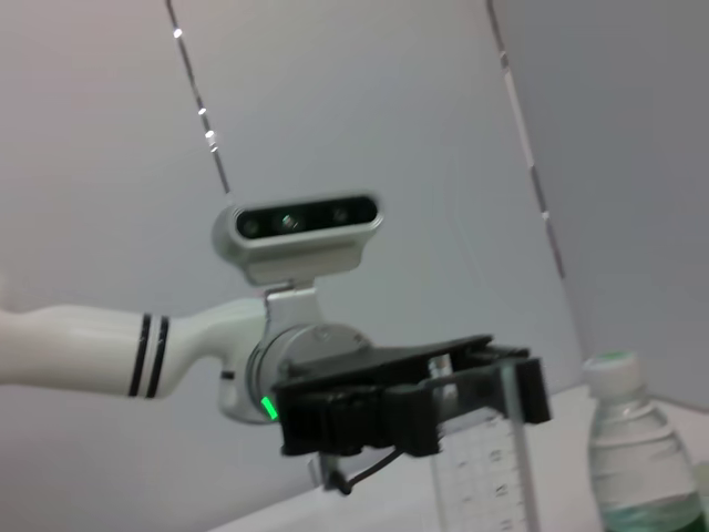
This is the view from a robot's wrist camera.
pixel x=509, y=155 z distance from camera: 921 millimeters
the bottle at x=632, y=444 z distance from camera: 398 millimeters
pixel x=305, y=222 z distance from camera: 366 millimeters
